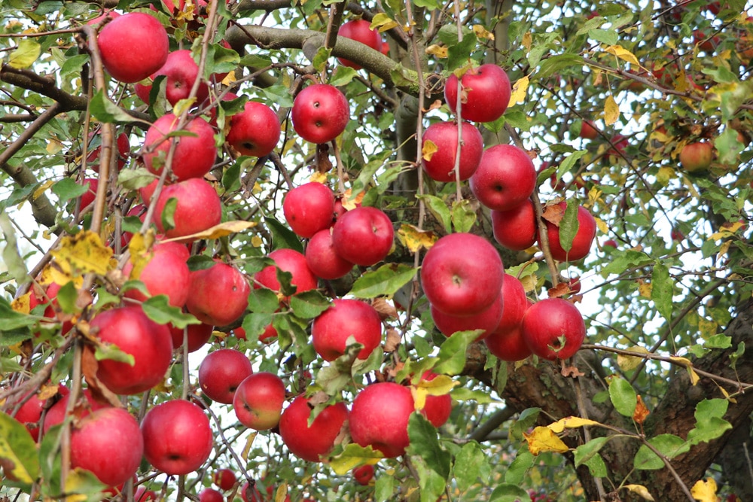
What's the minimum gripper opening that fits around the apple seen at (134, 345)? Report lengths in cm. A rough figure will do. Number only.
Answer:
7
What is the longest measurement of the yellow leaf seen at (217, 231)? Report lengths in cm. A rough figure will do. Number only.
Answer:
8
Depth of the apple seen at (134, 345) from the viewer? Report lengths in cm. A rough figure will do. Number only.
Answer:
84
Give me the depth of the yellow leaf seen at (217, 231). Report lengths in cm. A rough figure will do. Number only.
Answer:
90
